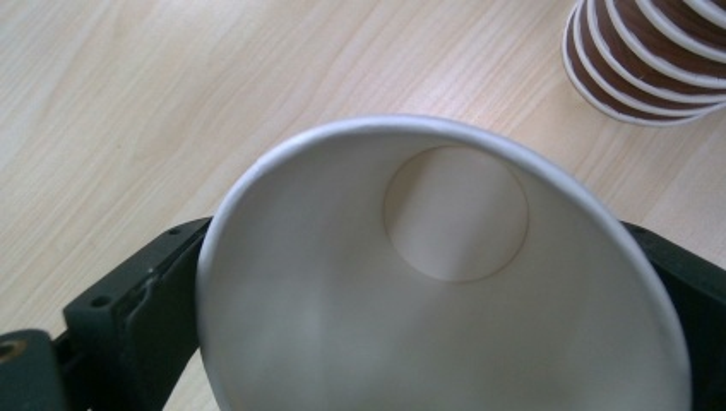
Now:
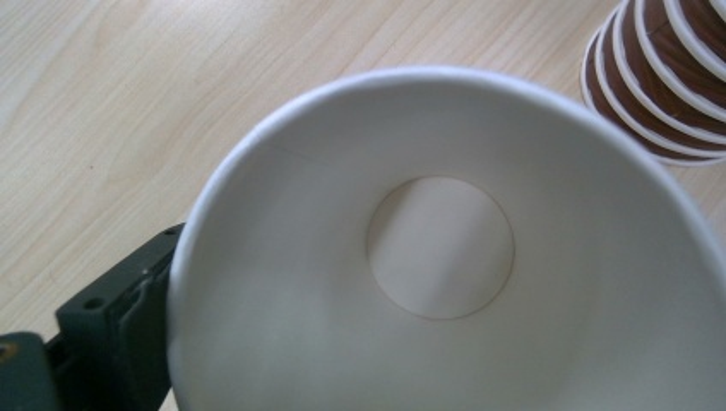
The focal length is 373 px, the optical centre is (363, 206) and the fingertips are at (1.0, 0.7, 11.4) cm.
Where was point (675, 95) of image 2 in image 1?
[641, 60]
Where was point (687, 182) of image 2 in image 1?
[657, 145]
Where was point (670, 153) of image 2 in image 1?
[642, 114]
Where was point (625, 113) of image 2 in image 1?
[600, 78]
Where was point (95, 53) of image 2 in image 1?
[116, 43]
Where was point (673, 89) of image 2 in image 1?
[639, 55]
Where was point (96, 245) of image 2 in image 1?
[128, 215]
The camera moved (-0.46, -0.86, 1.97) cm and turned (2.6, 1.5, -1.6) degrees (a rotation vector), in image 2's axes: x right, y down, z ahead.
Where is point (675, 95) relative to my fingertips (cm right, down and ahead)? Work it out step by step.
Same point in image 1: (641, 60)
Lens distortion: small
Corrected for the turn = (641, 60) rotated by (-2.6, -1.5, 1.6) degrees = (625, 89)
Shift in x = 625 - 675 = -50 px
Pixels from centre = 625 - 363 = 262 px
Depth = (focal length * move right - pixels from centre * move ahead) / shift = (373 * (-0.46) - 262 * 1.97) / (-50) = (-171.58 - 516.14) / (-50) = -687.72 / (-50) = 13.8 cm
Right of the camera: about 11.7 cm
Down from the camera: about -4.2 cm
From the fingertips = (right, down, depth) - fingertips = (11.7, -4.2, 13.8) - (1.0, 0.7, 11.4) = (10.7, -4.9, 2.4) cm
If I closed now, would that point be between the fingertips? no
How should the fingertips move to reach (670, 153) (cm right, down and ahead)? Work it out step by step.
Same point in image 1: (642, 114)
Lens distortion: small
Corrected for the turn = (642, 114) rotated by (-2.6, -1.5, 1.6) degrees = (627, 141)
Shift in x = 627 - 670 = -43 px
Pixels from centre = 627 - 363 = 264 px
Depth = (focal length * move right - pixels from centre * move ahead) / shift = (373 * (-0.46) - 264 * 1.97) / (-43) = (-171.58 - 520.08) / (-43) = -691.66 / (-43) = 16.1 cm
Right of the camera = (x - centre x) * depth / focal length = (670 - 363) * 16.1 / 373 = 13.3 cm
Down from the camera = (y - centre y) * depth / focal length = (153 - 206) * 16.1 / 373 = -2.3 cm
From the fingertips = (right, down, depth) - fingertips = (13.3, -2.3, 16.1) - (1.0, 0.7, 11.4) = (12.3, -3.0, 4.7) cm
If I closed now, would that point be between the fingertips? no
